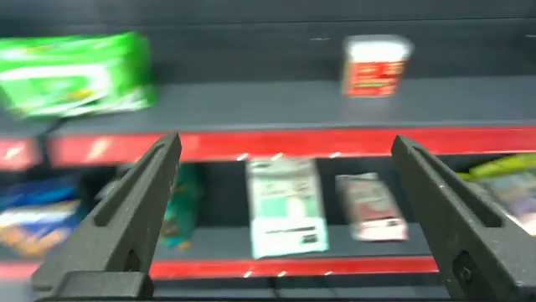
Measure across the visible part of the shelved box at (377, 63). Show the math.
True span ≈ 9.8 cm
Edges: (377, 34), (377, 96)
Apparent span = 96 − 34 = 62 px
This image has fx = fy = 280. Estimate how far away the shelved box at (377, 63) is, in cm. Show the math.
Distance = focal length × true span / apparent span = 280 × 9.8 / 62 = 44.3 cm
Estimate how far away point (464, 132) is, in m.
0.387
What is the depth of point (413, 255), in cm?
68.6
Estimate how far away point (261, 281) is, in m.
1.036
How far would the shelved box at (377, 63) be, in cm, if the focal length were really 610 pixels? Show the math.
Distance = focal length × true span / apparent span = 610 × 9.8 / 62 = 96.4 cm
